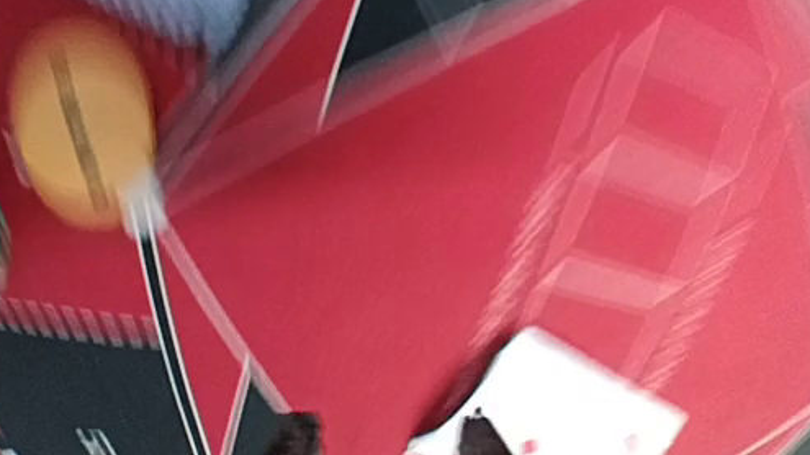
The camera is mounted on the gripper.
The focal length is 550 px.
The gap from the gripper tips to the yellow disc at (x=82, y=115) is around 0.122 m.
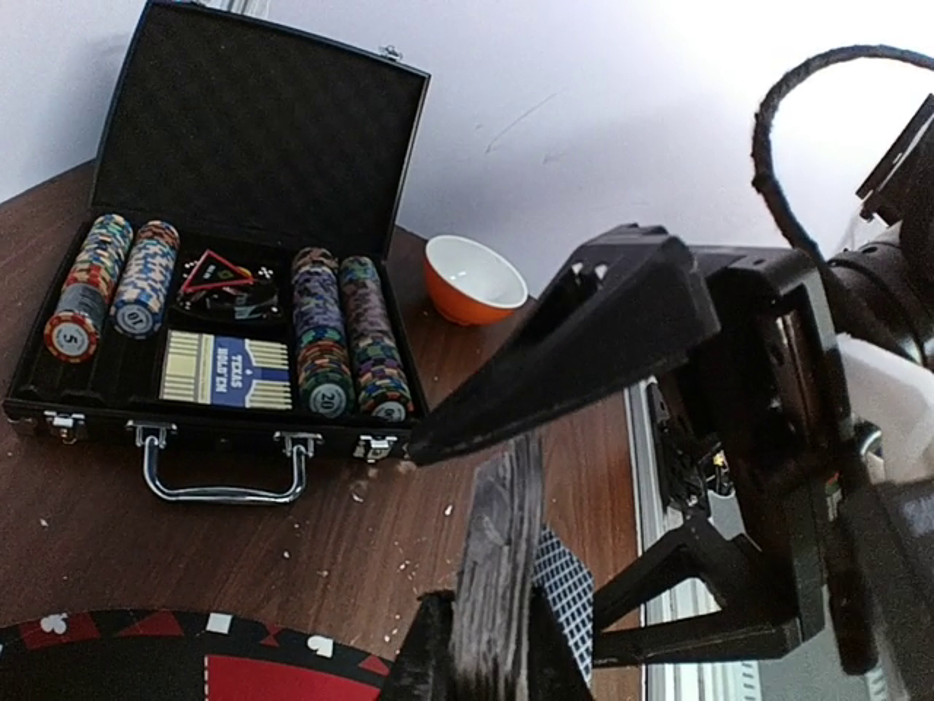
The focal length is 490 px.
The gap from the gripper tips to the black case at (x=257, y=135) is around 0.442 m.
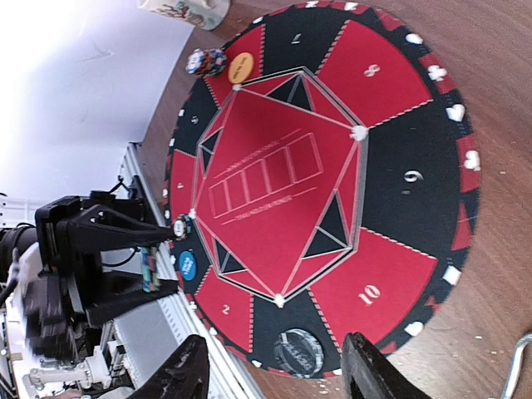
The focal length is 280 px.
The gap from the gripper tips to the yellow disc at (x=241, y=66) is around 0.368 m.
